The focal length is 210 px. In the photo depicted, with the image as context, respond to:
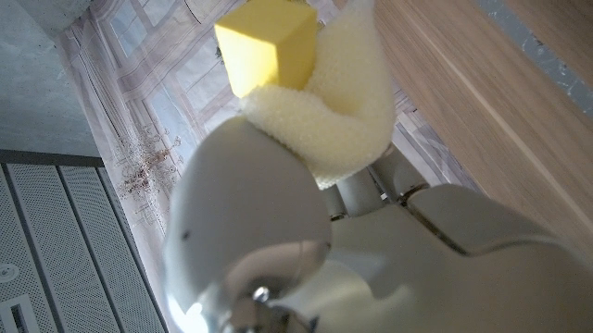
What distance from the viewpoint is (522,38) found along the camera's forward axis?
208 millimetres

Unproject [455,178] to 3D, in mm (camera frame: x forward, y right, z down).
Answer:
(464, 368, 15)

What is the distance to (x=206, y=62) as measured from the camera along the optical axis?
0.613 meters

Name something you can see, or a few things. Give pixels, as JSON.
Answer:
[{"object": "yellow sponge", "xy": [315, 92]}]

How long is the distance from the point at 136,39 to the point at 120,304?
124.6 cm

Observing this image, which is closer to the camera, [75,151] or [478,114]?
[478,114]

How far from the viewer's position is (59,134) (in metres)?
1.173

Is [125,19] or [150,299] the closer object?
[125,19]

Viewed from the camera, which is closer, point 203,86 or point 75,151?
point 203,86

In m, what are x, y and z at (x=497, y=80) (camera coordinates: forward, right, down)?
(0.259, 0.258, -0.105)

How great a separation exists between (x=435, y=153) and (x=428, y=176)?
50mm

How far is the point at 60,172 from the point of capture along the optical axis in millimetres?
1228

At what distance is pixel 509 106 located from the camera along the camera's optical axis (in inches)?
10.47

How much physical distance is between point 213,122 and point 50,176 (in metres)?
1.294

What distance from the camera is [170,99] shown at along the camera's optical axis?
641 mm

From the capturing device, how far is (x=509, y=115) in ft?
0.898

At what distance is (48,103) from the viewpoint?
101.3 cm

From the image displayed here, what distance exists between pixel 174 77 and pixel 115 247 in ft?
3.856
